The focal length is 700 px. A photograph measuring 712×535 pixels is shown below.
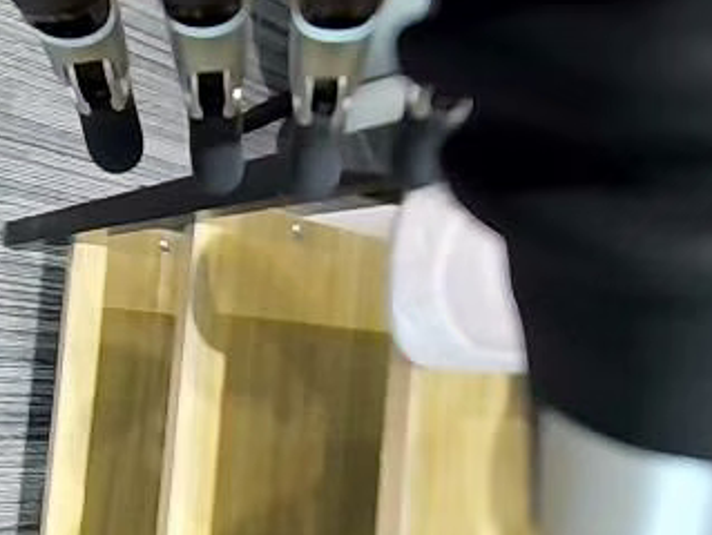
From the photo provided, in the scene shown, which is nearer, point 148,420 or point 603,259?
point 603,259

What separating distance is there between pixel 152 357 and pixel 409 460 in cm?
35.8

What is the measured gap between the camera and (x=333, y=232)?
1.711 feet

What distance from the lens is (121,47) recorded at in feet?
0.466

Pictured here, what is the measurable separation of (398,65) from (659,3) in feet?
0.080

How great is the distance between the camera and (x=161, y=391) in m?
0.623

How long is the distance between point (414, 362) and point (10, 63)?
1.739 feet

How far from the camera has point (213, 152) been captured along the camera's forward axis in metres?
0.190

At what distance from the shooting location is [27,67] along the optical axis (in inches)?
25.83

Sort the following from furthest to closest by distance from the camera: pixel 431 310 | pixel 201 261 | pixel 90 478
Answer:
pixel 90 478 → pixel 201 261 → pixel 431 310

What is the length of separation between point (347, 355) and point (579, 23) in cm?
49.7

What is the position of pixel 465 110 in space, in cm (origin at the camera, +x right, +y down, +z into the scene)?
(0.9, -1.3, 5.9)

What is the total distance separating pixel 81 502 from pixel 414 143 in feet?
1.781

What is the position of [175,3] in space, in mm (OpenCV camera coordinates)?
(-35, -50, 134)

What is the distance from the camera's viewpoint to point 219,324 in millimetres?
462

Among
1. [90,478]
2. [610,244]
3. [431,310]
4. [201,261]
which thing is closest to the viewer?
[610,244]

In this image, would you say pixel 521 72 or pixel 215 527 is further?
pixel 215 527

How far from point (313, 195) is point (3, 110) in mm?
567

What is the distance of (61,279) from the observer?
2.218ft

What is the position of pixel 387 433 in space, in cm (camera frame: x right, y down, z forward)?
(1.5, 8.1, 33.3)

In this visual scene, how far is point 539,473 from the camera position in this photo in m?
0.068

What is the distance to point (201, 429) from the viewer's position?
45.3 cm

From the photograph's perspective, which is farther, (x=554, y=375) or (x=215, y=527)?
(x=215, y=527)
